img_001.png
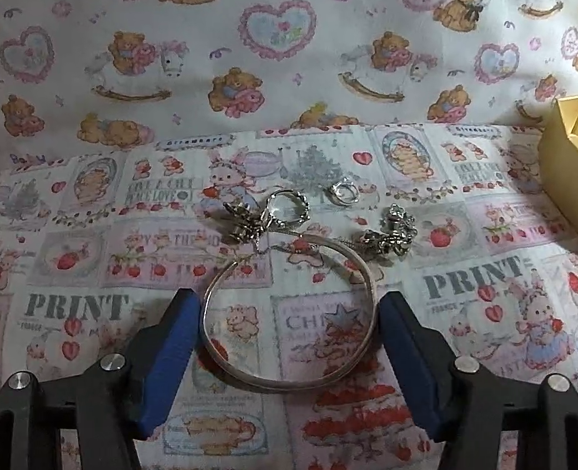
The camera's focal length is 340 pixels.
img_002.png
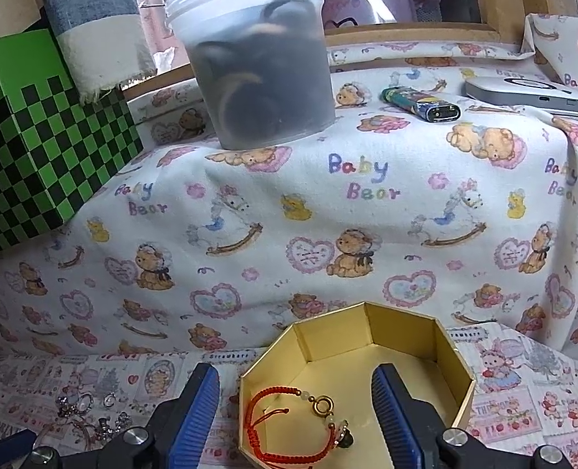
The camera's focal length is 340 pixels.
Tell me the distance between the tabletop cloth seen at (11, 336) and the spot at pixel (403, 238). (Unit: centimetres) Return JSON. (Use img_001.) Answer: {"value_cm": 18.5}
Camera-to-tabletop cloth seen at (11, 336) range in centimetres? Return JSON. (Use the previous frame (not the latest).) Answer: {"value_cm": 11.0}
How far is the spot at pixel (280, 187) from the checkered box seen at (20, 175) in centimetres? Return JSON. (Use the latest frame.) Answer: {"value_cm": 16.2}
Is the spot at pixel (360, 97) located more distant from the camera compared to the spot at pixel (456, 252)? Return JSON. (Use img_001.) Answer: {"value": true}
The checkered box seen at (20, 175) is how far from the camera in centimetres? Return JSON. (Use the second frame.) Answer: {"value_cm": 15.9}
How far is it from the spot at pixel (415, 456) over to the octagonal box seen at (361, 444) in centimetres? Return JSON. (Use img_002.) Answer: {"value_cm": 11.2}
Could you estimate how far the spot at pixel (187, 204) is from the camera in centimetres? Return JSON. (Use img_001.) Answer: {"value_cm": 15.5}
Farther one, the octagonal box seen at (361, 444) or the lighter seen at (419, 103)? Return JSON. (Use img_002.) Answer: {"value": "lighter"}
